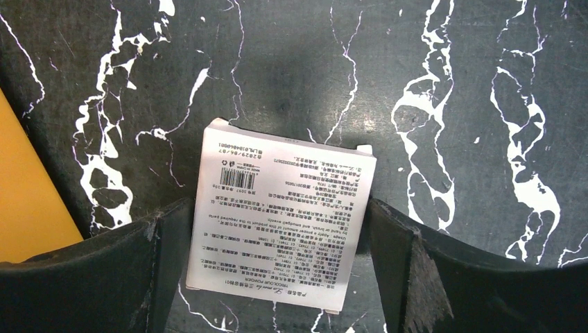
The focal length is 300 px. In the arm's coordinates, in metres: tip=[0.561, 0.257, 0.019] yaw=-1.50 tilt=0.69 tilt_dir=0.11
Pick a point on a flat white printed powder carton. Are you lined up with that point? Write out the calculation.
Flat white printed powder carton: at (281, 222)
Spot straight below the gripper: (278, 205)
Gap right in the image ≈ 0.002 m
Gap up in the image ≈ -0.004 m
Image right, in the arm's axes = (cos(yaw), sin(yaw)) = (cos(-1.50), sin(-1.50)) = (0.071, -0.997)
Image up, in the arm's axes = (-sin(yaw), cos(yaw)) = (0.997, 0.071)
Move = gap right * image right + gap up * image up = 0.002 * (0.071, -0.997) + (-0.004) * (0.997, 0.071) = (-0.004, -0.002) m
Target = tip + move = (0.561, 0.257) + (-0.004, -0.002) = (0.557, 0.255) m
Distance to move = sqrt((-0.004)^2 + (-0.002)^2) = 0.004 m
Lined up (within 0.02 m)? 0.004 < 0.02, so yes
